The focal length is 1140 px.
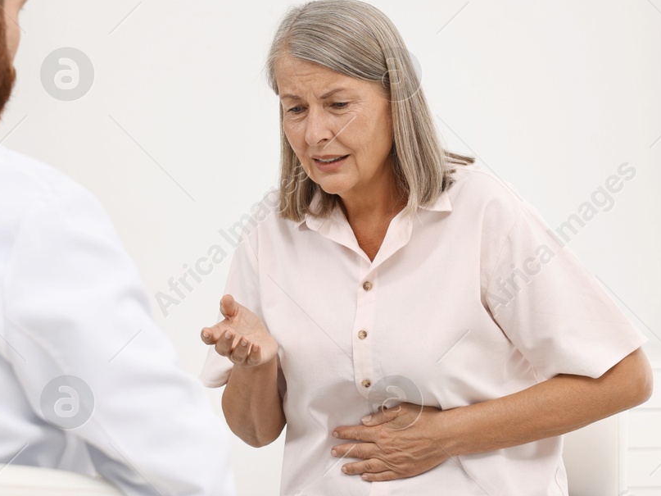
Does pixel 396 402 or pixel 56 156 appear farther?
pixel 56 156

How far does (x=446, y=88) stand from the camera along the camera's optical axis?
11.1 feet

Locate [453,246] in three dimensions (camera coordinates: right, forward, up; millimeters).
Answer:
(198, 1868, 3)

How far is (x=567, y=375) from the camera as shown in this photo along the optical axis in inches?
71.4

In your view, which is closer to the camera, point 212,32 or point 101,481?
point 101,481

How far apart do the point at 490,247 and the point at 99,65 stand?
1.66 m

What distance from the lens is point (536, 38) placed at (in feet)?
11.3

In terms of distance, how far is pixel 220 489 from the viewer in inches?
44.3

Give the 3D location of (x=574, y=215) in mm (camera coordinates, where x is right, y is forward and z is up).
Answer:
(732, 3502, 99)

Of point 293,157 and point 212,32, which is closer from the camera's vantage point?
point 293,157

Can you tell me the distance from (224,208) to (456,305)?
60.1 inches

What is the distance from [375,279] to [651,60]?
1939 millimetres

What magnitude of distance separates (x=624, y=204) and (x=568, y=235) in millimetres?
196

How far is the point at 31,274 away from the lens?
1068mm

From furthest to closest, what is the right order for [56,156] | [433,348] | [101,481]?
[56,156] > [433,348] > [101,481]

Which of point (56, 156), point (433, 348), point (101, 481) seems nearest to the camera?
point (101, 481)

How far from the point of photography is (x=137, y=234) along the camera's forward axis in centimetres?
320

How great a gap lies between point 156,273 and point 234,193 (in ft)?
1.05

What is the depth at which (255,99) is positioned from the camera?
3.27 meters

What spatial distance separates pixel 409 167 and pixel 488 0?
5.44 ft

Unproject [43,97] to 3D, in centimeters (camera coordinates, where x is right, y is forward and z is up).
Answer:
(-80, 311, 42)

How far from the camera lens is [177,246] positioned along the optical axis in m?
3.22

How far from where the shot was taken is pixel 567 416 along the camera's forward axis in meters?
1.78
